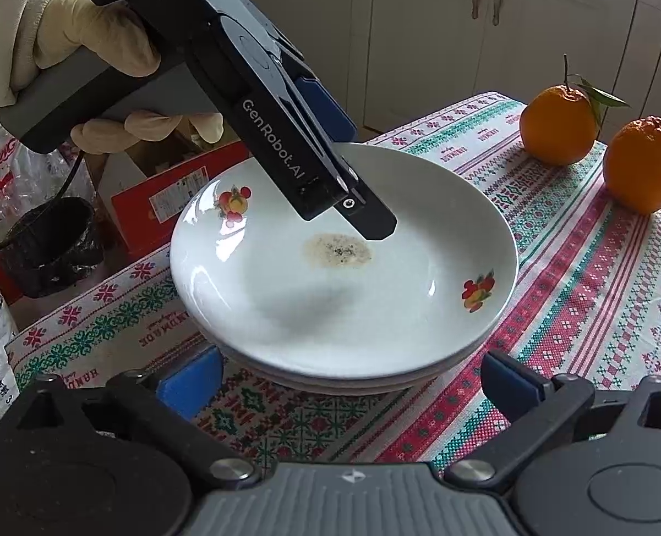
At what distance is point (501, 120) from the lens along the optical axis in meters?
0.419

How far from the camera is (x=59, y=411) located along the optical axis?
68 millimetres

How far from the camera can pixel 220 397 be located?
19.1cm

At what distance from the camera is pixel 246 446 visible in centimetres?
17.4

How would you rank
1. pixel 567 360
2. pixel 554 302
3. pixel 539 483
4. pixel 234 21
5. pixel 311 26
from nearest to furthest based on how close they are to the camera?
pixel 539 483, pixel 234 21, pixel 567 360, pixel 554 302, pixel 311 26

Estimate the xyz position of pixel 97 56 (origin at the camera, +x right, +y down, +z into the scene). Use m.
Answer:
(-0.111, -0.097, 0.151)

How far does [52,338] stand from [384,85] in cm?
123.6

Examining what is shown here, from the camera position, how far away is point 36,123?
0.168 meters

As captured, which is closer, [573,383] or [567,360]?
[573,383]

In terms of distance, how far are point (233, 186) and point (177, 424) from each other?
17.4 centimetres

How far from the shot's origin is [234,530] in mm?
45

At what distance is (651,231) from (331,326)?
12.60 inches

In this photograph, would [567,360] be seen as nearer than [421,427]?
No

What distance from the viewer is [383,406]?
7.48 inches

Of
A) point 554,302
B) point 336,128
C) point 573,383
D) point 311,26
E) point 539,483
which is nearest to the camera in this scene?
point 539,483

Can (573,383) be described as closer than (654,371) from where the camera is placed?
Yes

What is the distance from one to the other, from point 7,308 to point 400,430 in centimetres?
84.4

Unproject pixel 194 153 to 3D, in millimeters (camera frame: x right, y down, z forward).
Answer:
(-310, -256, 866)

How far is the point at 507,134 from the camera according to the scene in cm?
40.0

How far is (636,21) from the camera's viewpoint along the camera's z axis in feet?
1.965

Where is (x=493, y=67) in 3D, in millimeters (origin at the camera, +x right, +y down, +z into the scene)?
(430, -534, 936)

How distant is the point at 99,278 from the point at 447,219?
0.751 meters

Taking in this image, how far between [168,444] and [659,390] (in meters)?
0.106
